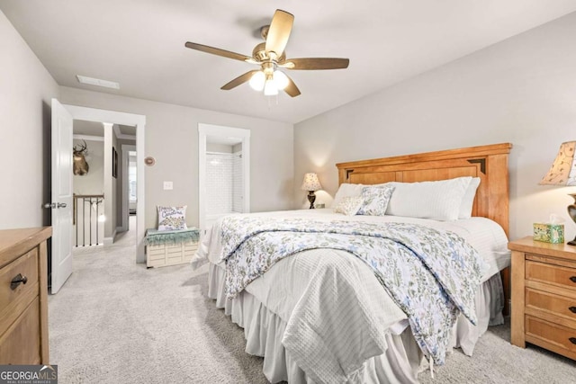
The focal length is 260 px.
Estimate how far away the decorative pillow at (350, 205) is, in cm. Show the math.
Edges: (335, 206), (361, 206)
True size ≈ 29.3 cm
Size in pixels = 361 − 335 = 26 px
Distance = focal length × true size ÷ size in pixels = 260 × 29.3 ÷ 26 = 293.0 cm
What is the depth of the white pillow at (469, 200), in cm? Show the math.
Edges: (474, 177), (463, 218)
True size ≈ 38.8 cm
Size in pixels = √((474 − 463)² + (218 − 177)²) = 42 px
Distance = focal length × true size ÷ size in pixels = 260 × 38.8 ÷ 42 = 240.2 cm
